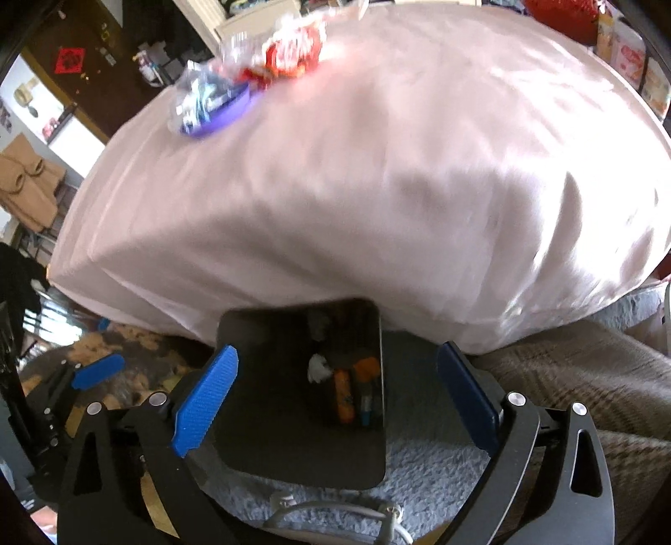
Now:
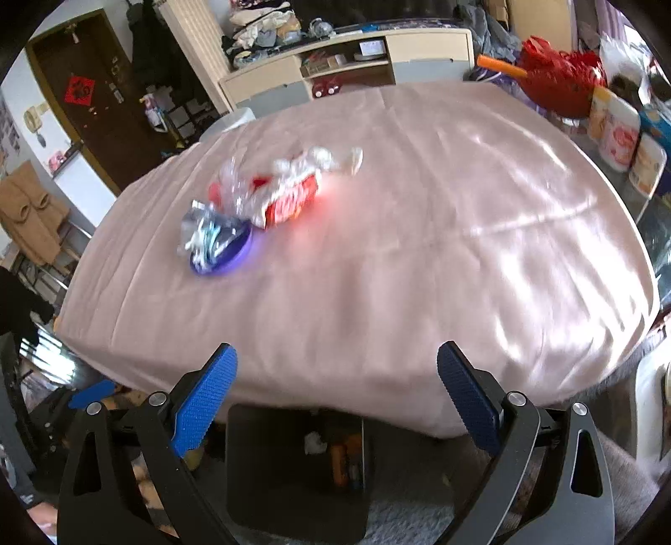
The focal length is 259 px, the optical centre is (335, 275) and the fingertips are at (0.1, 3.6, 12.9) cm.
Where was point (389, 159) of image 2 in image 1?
[397, 33]
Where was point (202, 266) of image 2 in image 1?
[194, 125]
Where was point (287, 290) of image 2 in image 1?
[287, 117]
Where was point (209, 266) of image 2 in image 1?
[201, 125]
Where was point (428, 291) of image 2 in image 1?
[456, 100]
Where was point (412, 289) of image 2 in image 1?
[437, 98]
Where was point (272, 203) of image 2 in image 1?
[274, 44]
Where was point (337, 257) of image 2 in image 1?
[345, 86]
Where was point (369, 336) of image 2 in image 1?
[391, 130]
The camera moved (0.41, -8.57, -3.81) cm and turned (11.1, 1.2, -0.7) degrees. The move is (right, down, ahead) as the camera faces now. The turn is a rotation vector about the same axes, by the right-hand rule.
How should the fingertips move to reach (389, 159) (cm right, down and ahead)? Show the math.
Match in image 1: (397, 33)
Lens distortion: too large to triangulate
Estimated depth ≈ 25.9 cm
Right of the camera ≈ 6.0 cm
Down from the camera ≈ -12.8 cm
Offset = (right, down, depth) - fingertips = (6.0, -12.8, 25.9) - (0.1, 3.6, 12.9) = (5.9, -16.4, 13.0) cm
Is that point where the fingertips would close? no
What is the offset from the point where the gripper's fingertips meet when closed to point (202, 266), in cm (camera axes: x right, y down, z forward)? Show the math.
Match in image 1: (194, 125)
Lens distortion: too large to triangulate
Estimated depth ≈ 22.0 cm
Right of the camera ≈ -12.4 cm
Down from the camera ≈ -0.9 cm
Offset = (right, down, depth) - fingertips = (-12.4, -0.9, 22.0) - (0.1, 3.6, 12.9) = (-12.5, -4.5, 9.1) cm
Is that point where the fingertips would close? no
